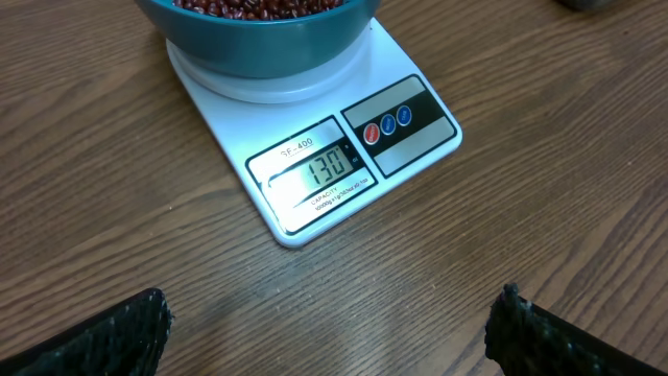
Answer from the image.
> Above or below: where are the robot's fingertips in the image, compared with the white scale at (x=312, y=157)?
below
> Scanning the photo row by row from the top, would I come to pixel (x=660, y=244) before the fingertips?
yes
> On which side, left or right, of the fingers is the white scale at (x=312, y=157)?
left
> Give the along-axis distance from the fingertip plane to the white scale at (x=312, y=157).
around 13.6 cm
